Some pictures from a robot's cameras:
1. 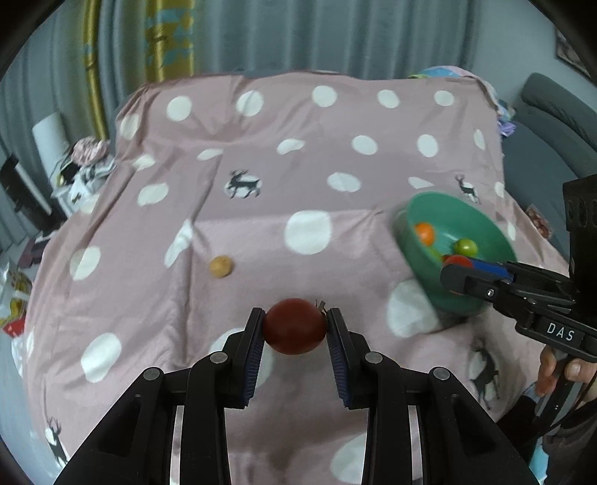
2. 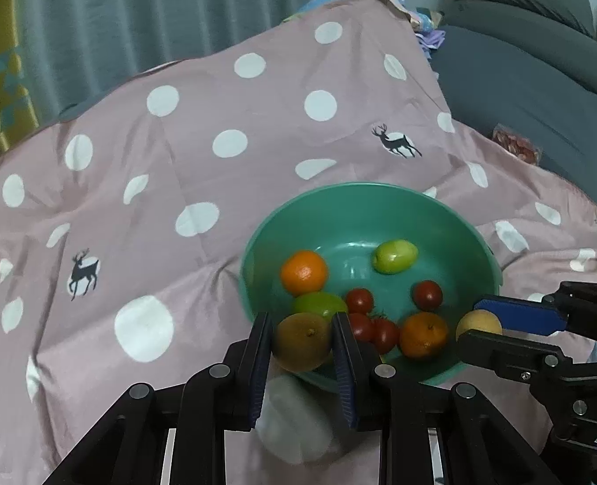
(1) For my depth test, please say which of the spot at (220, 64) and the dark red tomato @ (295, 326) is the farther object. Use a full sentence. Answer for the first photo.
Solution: As for the spot at (220, 64) and the dark red tomato @ (295, 326), the farther away is the spot at (220, 64).
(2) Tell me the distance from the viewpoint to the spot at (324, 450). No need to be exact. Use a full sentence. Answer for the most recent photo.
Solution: From the look of it, the spot at (324, 450) is 141 mm from the camera.
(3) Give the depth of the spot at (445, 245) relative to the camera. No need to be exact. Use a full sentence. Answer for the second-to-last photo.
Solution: From the lens, the spot at (445, 245) is about 336 mm away.
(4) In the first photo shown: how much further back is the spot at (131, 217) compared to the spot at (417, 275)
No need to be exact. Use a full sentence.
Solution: The difference in camera distance, the spot at (131, 217) minus the spot at (417, 275), is 77 mm.
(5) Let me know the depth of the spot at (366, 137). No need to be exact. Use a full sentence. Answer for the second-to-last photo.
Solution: From the lens, the spot at (366, 137) is about 550 mm away.
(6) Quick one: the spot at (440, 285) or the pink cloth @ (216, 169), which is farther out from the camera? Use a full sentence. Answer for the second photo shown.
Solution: Of the pink cloth @ (216, 169) and the spot at (440, 285), the more distant from the viewpoint is the pink cloth @ (216, 169).
